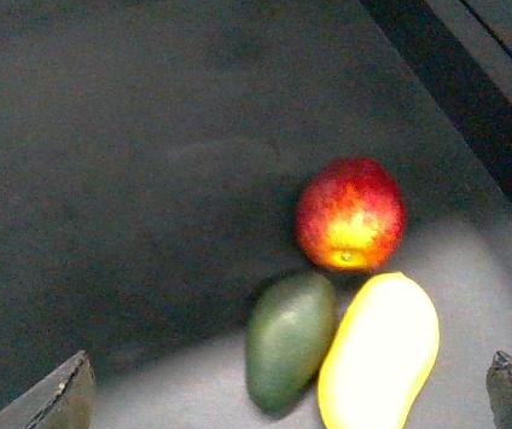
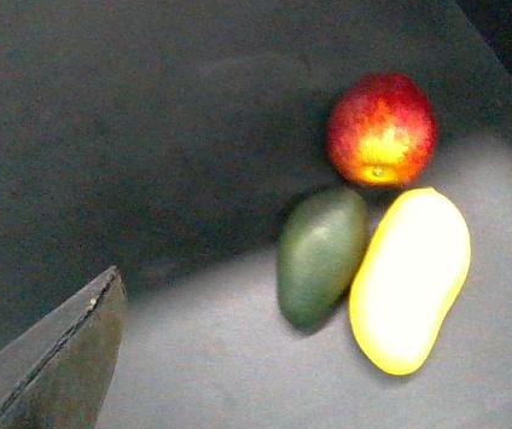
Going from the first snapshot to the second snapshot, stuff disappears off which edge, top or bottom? top
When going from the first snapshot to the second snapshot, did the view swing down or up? down
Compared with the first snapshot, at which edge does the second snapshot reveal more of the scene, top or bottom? bottom
